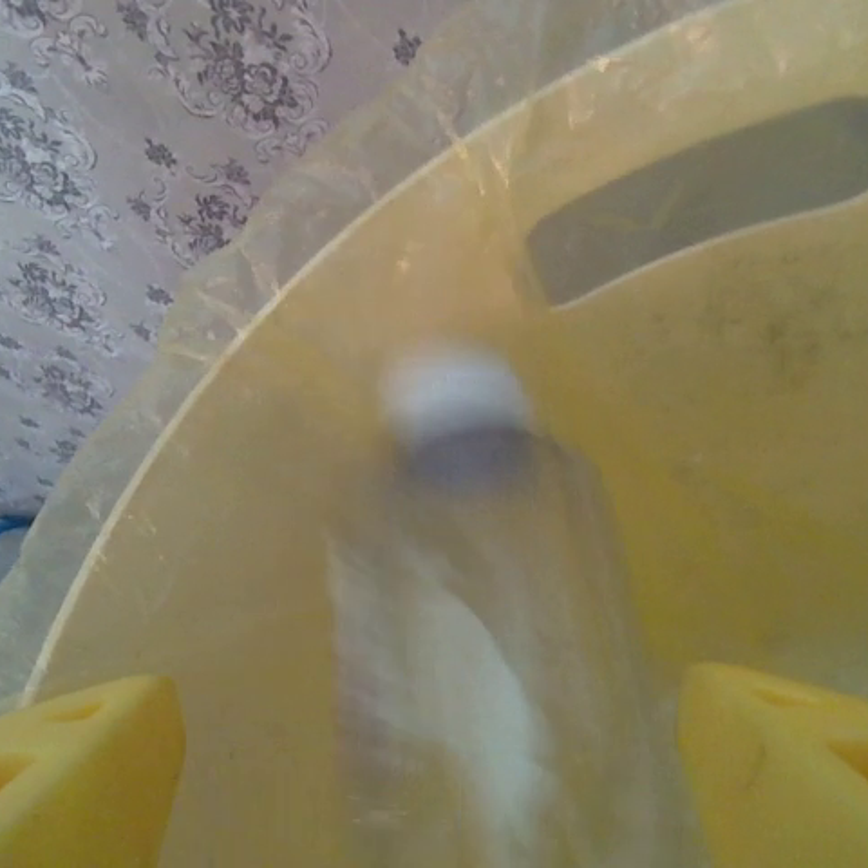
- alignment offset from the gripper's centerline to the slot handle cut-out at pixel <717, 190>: right by 6.9 cm and up by 5.3 cm
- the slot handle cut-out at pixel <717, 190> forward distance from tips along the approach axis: 10.4 cm
